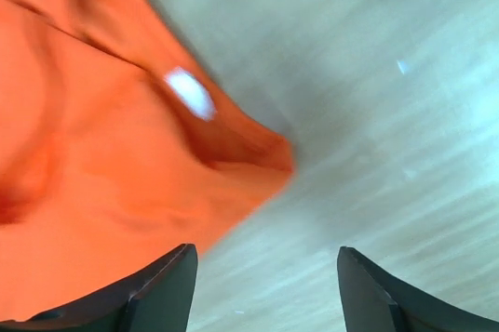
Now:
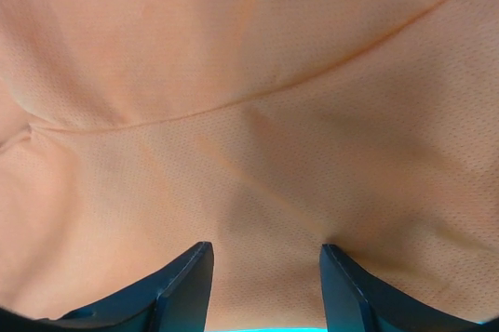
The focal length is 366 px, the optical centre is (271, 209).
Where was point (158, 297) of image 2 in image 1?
on the gripper
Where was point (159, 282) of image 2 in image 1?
on the gripper
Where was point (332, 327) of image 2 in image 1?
on the gripper
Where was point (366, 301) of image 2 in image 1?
on the gripper
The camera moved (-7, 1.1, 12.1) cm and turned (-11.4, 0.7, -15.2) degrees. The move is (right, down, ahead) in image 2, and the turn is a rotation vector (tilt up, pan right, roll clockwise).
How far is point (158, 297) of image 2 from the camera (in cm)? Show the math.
Match in image 1: it moves with the camera, so can't triangulate
Estimated depth ≈ 8.9 cm
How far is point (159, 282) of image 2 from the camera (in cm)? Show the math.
Match in image 1: it moves with the camera, so can't triangulate
Estimated depth ≈ 10.0 cm
